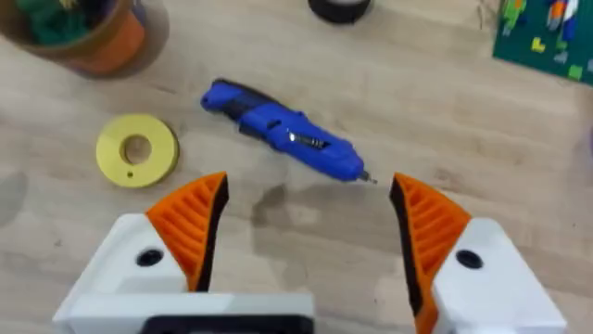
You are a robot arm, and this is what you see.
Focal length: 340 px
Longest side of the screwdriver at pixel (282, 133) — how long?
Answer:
about 202 millimeters
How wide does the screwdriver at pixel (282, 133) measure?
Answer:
about 52 millimeters
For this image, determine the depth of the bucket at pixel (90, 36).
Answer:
about 325 millimeters
